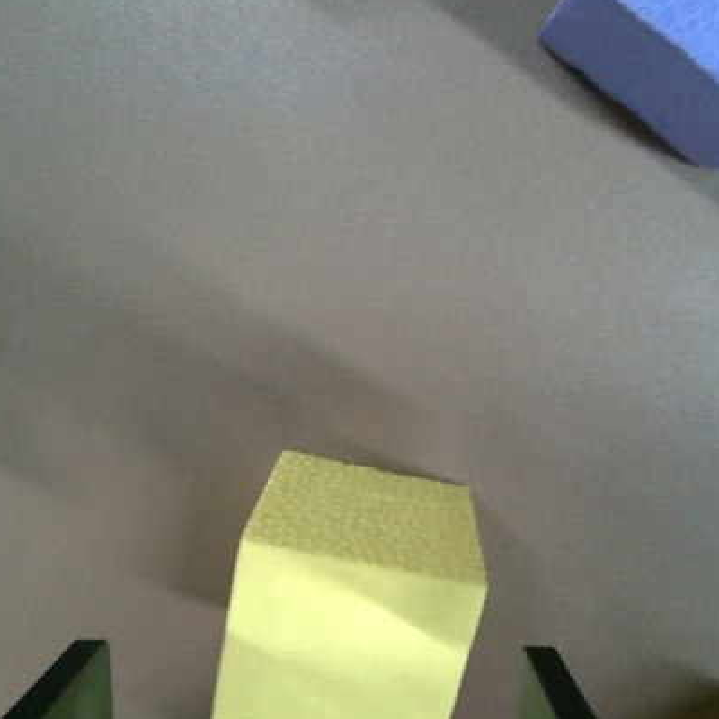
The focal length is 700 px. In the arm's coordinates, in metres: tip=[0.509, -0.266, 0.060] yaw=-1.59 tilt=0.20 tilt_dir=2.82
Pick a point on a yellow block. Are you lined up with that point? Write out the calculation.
Yellow block: at (360, 572)
Where the gripper would land: (319, 661)
Error right in the picture ~ 0.011 m
Error up in the picture ~ 0.024 m
Picture right, in the arm's axes = (cos(yaw), sin(yaw)) = (cos(-1.59), sin(-1.59)) = (-0.019, -1.000)
Picture up, in the arm's axes = (-sin(yaw), cos(yaw)) = (1.000, -0.019)
Move = error right * picture right + error up * picture up = 0.011 * (-0.019, -1.000) + 0.024 * (1.000, -0.019) = (0.024, -0.011) m
Goal = tip + move = (0.509, -0.266) + (0.024, -0.011) = (0.533, -0.277) m
Length of the move = sqrt(0.024**2 + (-0.011)**2) = 0.026 m
Lined up (within 0.02 m)? 0.026 >= 0.02, so no
